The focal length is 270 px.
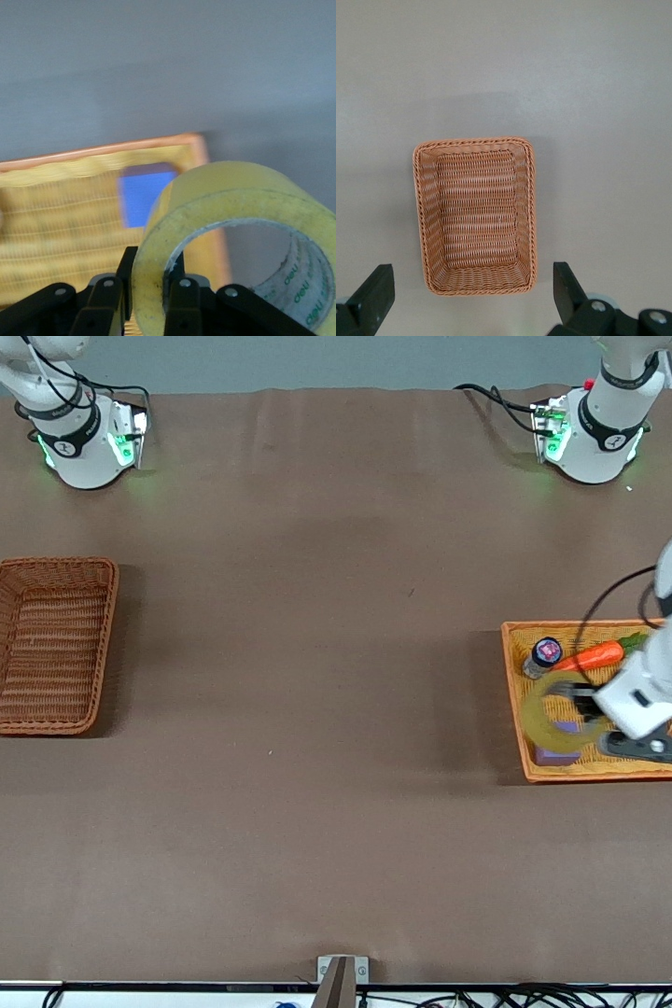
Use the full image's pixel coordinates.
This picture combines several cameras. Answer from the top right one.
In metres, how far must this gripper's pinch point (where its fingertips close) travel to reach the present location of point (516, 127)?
0.458

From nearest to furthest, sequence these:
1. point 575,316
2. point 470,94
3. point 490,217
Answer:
1. point 575,316
2. point 470,94
3. point 490,217

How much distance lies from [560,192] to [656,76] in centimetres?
31.4

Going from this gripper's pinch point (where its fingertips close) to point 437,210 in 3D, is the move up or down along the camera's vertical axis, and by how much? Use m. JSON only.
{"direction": "down", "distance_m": 0.036}

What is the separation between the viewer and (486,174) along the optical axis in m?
0.606

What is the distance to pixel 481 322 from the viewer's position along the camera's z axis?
2.174 ft

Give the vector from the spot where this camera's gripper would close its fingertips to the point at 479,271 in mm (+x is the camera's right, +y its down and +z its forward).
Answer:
(-41, 185, 473)

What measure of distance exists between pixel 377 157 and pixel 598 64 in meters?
0.521

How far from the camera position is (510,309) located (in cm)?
65.9

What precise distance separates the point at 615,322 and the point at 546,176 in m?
0.516

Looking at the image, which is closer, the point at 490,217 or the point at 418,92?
the point at 418,92

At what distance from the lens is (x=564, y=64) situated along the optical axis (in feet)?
1.885

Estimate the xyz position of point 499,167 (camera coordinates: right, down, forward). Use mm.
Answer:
(-11, -1, 604)

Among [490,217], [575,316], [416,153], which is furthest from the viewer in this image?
[490,217]

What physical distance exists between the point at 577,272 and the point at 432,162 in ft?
1.396

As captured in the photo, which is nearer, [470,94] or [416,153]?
[416,153]

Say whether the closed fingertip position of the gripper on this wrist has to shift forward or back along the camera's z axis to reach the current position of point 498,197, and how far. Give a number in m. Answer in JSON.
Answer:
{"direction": "forward", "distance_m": 0.452}

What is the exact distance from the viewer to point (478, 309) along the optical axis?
25.89 inches

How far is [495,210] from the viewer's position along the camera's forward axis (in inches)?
24.42

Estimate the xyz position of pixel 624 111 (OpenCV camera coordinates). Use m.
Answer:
(0.257, -0.121, 0.591)

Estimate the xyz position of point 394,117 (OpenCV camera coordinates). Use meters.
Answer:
(-0.242, -0.112, 0.586)

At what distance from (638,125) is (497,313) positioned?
549 mm

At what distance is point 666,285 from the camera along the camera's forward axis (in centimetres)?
65.3

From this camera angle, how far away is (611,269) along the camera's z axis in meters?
0.646

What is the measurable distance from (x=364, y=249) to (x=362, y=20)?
514 millimetres

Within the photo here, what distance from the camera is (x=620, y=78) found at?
22.83 inches
